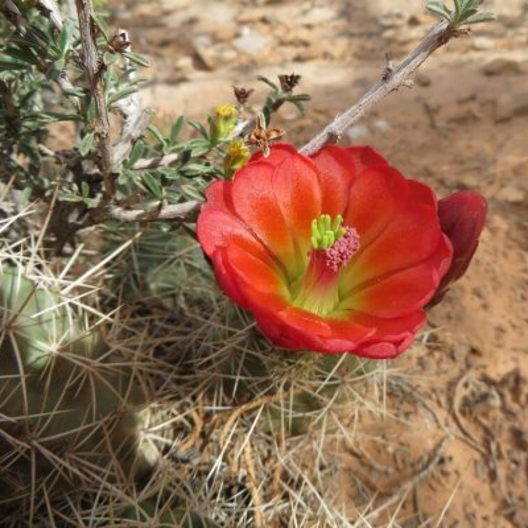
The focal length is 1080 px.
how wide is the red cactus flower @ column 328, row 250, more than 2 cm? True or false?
true

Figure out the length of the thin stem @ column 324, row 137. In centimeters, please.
about 8.8 cm

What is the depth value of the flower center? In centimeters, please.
about 22.5 cm

